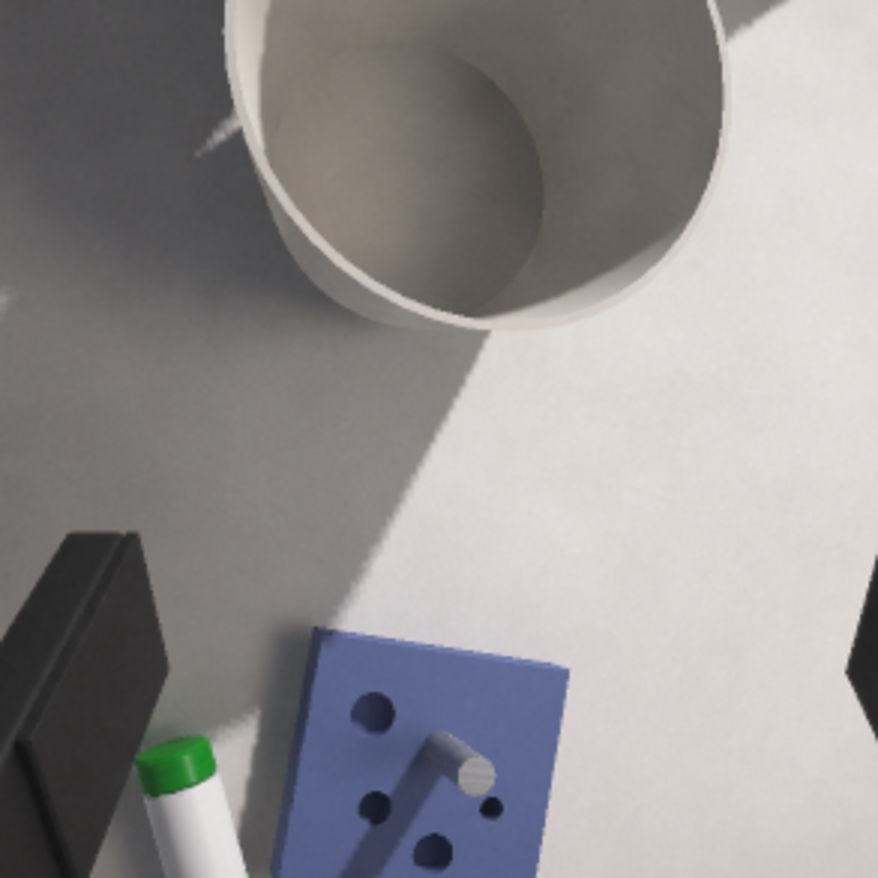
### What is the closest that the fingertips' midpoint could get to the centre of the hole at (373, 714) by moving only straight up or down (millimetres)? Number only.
37

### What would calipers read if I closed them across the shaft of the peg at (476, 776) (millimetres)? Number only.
9

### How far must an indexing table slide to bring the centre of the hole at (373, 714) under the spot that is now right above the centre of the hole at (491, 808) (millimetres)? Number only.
40

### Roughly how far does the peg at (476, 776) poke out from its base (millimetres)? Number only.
31

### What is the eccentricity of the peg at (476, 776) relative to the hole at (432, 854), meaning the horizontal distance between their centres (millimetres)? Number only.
27

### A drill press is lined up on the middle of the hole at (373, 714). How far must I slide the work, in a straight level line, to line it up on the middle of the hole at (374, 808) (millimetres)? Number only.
23

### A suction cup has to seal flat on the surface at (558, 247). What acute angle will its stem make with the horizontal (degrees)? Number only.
12

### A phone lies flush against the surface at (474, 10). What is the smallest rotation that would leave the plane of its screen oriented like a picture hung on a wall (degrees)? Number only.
12

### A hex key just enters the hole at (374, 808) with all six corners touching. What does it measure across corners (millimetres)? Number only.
8

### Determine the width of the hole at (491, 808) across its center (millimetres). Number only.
6

